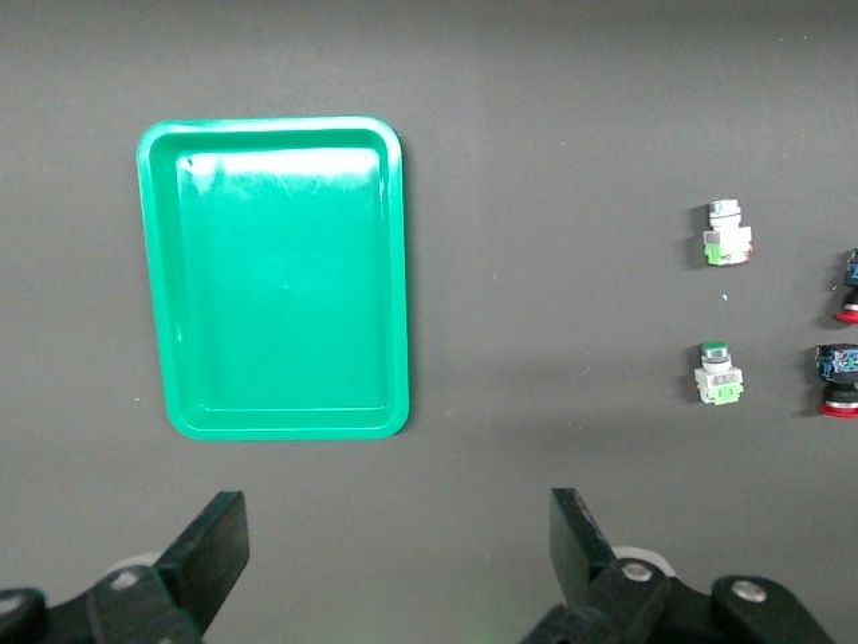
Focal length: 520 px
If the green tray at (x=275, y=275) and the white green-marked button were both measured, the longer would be the green tray.
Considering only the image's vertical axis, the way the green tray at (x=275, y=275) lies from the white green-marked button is up.
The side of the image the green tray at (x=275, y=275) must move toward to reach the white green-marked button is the right.
